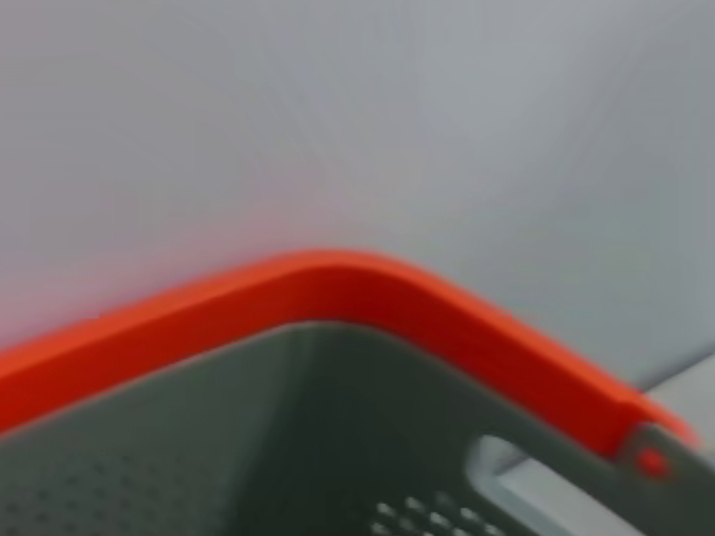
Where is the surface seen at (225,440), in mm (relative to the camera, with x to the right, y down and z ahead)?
(-45, 59, 443)

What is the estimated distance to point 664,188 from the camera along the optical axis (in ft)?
2.008

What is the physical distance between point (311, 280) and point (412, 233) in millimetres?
72

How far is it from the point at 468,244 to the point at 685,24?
0.130 metres

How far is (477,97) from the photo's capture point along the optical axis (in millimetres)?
473

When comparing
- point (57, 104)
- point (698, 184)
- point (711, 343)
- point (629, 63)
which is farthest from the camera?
point (711, 343)

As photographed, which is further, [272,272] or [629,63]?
[629,63]

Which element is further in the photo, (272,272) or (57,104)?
(272,272)

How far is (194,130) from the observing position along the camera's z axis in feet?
1.269

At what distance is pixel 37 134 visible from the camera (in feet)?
1.143

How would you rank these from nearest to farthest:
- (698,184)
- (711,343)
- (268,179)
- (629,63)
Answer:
1. (268,179)
2. (629,63)
3. (698,184)
4. (711,343)

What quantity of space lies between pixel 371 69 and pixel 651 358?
34.1 cm

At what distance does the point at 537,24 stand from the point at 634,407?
0.154 metres

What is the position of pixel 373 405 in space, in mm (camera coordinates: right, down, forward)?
(6, 48, 452)

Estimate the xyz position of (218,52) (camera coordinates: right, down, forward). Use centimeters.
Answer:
(-4.0, -6.2, 37.6)

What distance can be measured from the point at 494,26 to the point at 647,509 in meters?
0.173

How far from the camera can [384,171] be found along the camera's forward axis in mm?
460

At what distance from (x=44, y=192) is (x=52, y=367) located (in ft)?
0.165

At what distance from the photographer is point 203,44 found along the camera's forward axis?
37.1cm

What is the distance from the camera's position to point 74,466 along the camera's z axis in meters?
0.397

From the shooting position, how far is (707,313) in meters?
0.726

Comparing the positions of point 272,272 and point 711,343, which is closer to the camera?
point 272,272

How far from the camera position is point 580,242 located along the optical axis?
1.918ft
